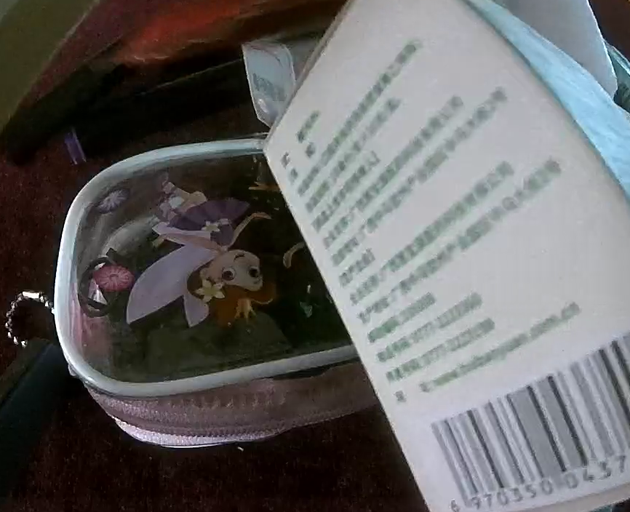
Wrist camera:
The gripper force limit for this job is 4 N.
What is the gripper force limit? 4 N
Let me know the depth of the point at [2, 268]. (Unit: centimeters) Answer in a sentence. Its depth is about 11.8 centimetres.
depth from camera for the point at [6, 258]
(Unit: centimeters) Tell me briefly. Close to 12.0 centimetres.
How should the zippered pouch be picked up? Grip its sides gently, after clearing the package overlapping it
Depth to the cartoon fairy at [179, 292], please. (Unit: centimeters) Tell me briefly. Looks like 9.3 centimetres.
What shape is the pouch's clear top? Rounded rectangle
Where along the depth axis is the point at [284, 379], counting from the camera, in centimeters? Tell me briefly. Looks like 8.8 centimetres.
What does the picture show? A small zippered pouch with a clear top and a cartoon fairy design lies on a dark surface, partly covered by a white package with green text and a barcode.
